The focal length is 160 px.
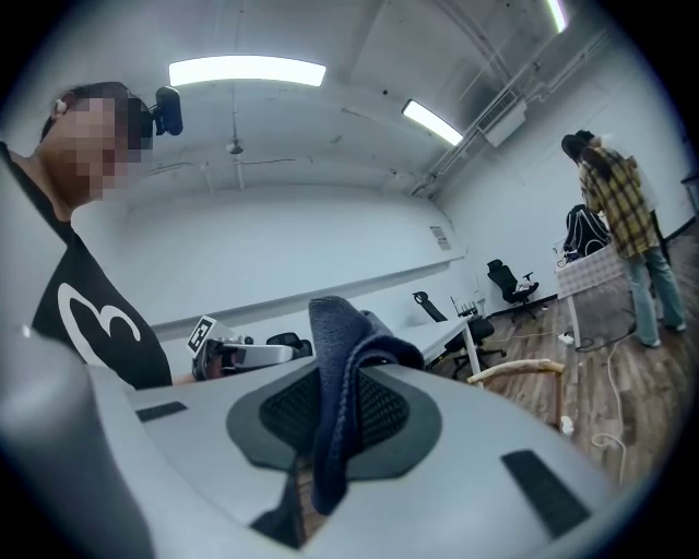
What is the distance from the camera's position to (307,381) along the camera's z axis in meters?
0.076

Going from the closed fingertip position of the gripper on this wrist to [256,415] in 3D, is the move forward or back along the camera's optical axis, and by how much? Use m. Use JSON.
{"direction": "back", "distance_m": 0.064}

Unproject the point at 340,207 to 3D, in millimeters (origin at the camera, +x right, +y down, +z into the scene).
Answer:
(-12, -1043, 2272)

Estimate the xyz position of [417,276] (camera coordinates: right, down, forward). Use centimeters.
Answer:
(124.0, -5.6, 253.2)

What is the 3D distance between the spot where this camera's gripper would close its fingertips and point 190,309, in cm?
181.5

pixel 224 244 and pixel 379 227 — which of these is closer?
pixel 224 244

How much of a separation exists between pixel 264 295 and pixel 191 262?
877mm

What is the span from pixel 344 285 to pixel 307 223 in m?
0.906

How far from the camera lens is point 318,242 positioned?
1.944 metres

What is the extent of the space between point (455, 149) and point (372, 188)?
1778 mm

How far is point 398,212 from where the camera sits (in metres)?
2.737

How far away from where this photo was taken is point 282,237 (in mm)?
1804

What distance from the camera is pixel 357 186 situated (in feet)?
8.501

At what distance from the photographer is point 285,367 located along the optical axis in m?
0.079

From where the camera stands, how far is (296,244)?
183.8 cm

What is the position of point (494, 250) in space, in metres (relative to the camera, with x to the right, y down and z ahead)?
(3.014, -0.585, 2.547)

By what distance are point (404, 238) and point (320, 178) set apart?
1.614 meters

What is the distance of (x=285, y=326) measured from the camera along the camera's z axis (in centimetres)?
159.0

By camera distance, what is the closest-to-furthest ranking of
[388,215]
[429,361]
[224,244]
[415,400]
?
1. [415,400]
2. [224,244]
3. [429,361]
4. [388,215]

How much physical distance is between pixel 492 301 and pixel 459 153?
2.999m

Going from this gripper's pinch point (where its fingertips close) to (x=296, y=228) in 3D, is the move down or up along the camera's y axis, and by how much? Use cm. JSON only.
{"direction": "up", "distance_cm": 67.4}

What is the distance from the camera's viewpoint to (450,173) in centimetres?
272.4

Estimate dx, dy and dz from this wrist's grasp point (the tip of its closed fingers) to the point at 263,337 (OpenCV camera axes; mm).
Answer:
(-744, 509, 1375)

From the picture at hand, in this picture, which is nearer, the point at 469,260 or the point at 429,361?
the point at 429,361

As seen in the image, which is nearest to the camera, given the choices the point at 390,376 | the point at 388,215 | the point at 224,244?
the point at 390,376

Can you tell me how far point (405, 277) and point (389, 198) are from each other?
1531mm

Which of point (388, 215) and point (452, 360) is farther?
point (388, 215)
